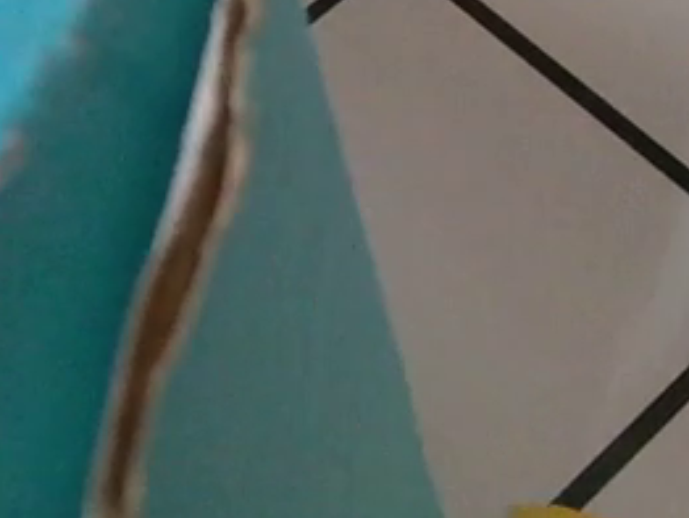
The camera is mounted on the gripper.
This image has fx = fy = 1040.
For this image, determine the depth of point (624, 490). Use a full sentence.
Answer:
Point (624, 490) is at a depth of 0.158 m.
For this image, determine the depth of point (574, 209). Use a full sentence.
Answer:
Point (574, 209) is at a depth of 0.178 m.
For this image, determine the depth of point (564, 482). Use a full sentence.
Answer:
Point (564, 482) is at a depth of 0.160 m.
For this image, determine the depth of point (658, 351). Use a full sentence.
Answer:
Point (658, 351) is at a depth of 0.166 m.
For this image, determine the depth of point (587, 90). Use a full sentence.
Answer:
Point (587, 90) is at a depth of 0.186 m.
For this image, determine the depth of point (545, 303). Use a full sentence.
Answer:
Point (545, 303) is at a depth of 0.172 m.
